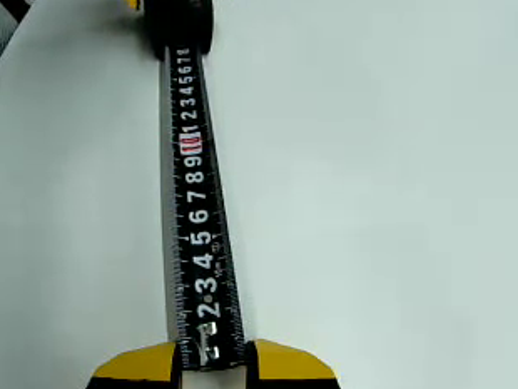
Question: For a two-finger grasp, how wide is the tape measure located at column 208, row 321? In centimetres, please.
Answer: 2.4 cm

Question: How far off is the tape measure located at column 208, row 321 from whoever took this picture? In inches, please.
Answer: 4.7 in

